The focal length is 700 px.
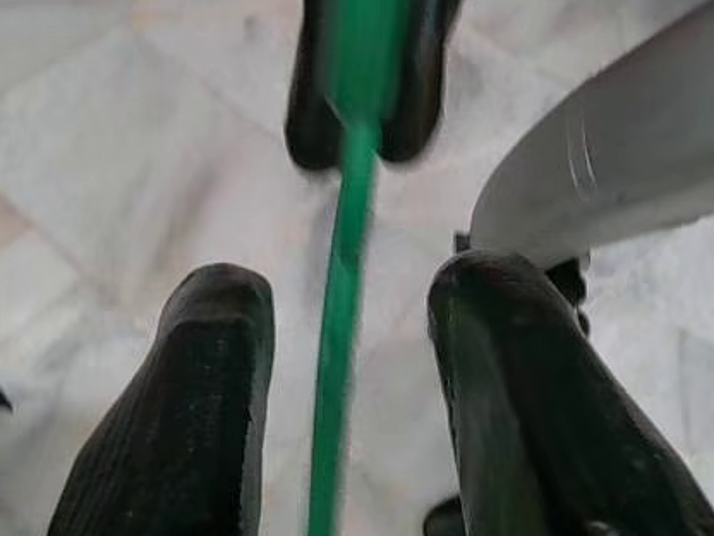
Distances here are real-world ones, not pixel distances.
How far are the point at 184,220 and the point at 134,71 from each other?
251 mm

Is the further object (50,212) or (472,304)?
(50,212)

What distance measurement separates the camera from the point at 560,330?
78 millimetres

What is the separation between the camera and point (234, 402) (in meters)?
0.066

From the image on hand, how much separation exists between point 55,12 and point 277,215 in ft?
1.616

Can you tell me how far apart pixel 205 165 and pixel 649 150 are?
0.739 meters

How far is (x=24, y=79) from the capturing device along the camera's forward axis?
1.014 meters

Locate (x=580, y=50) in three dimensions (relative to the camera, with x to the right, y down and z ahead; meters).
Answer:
(0.304, -0.295, 0.967)

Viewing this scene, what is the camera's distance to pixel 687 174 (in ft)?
0.993

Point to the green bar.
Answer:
(340, 411)

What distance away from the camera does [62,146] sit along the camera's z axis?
98.3cm

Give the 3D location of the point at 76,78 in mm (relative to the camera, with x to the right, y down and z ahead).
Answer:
(-418, -283, 1008)

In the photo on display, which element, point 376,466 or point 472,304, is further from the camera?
point 376,466

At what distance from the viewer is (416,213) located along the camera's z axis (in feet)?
3.027

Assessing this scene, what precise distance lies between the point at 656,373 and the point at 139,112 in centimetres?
76.6

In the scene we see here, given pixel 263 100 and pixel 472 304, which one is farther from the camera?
pixel 263 100

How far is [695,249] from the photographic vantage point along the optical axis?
898 mm

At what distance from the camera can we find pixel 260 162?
956mm
